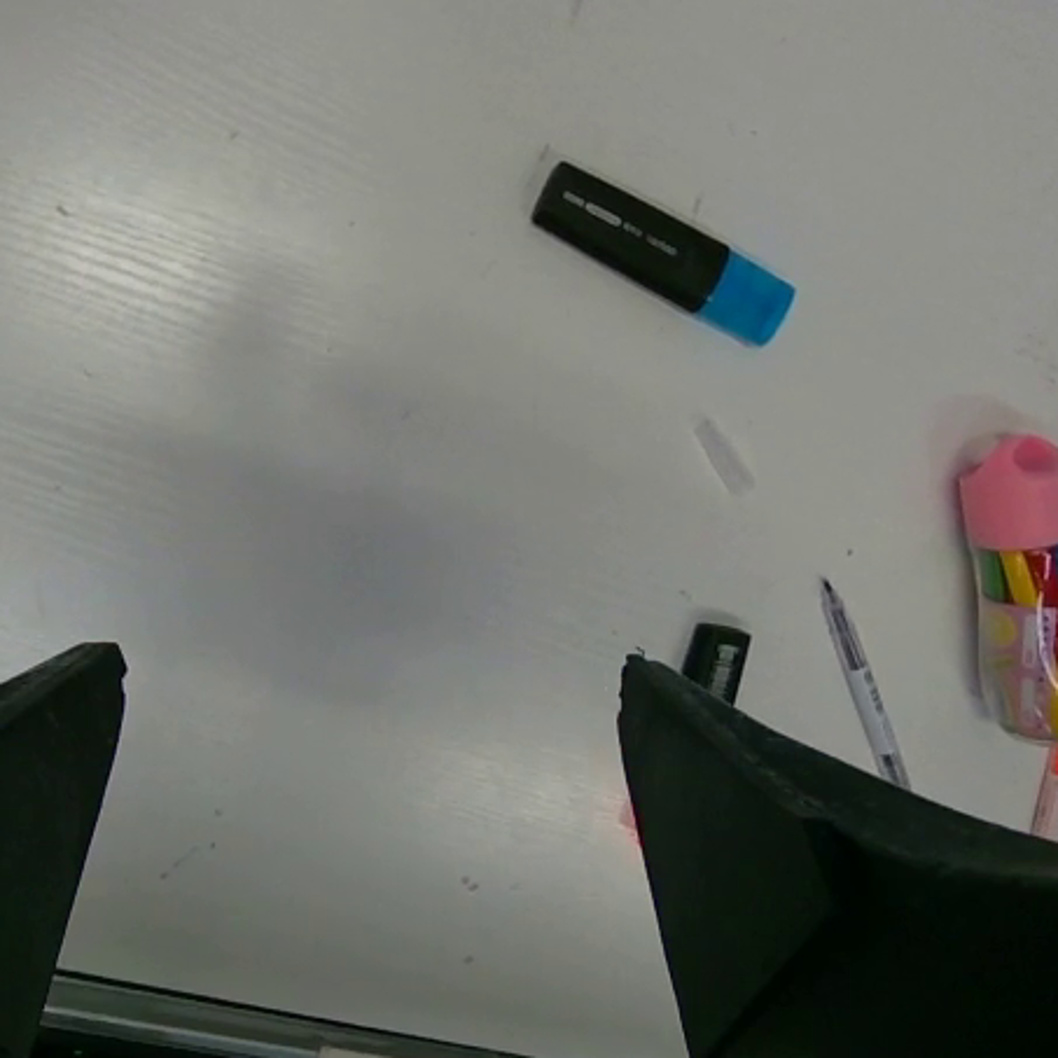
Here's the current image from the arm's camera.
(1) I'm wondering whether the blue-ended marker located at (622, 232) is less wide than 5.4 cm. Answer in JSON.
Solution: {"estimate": true}
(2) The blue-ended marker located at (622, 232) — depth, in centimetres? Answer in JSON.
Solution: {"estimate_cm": 33.3}
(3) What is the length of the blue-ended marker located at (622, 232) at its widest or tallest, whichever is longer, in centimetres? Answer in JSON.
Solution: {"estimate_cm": 10.7}
